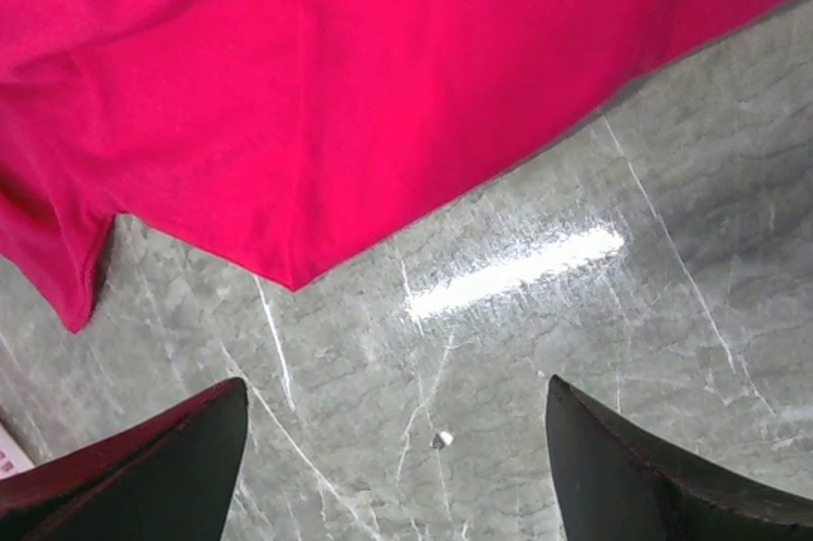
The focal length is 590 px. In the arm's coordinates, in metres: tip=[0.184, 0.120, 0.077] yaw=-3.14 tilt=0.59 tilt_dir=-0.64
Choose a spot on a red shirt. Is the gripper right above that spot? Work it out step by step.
Red shirt: at (299, 100)
Where the gripper would land: (497, 283)
Gap right in the image ≈ -0.073 m
Gap up in the image ≈ 0.055 m
Image right, in the arm's axes = (cos(yaw), sin(yaw)) = (cos(-3.14), sin(-3.14)) = (-1.000, -0.002)
Image up, in the arm's axes = (-sin(yaw), cos(yaw)) = (0.002, -1.000)
Move = gap right × image right + gap up × image up = -0.073 × (-1.000, -0.002) + 0.055 × (0.002, -1.000) = (0.073, -0.055) m
New position = tip + move = (0.184, 0.120) + (0.073, -0.055) = (0.257, 0.065) m
Length of the move = √(0.073² + (-0.055)²) = 0.091 m
Lined up (within 0.02 m)? 0.091 ≥ 0.02, so no
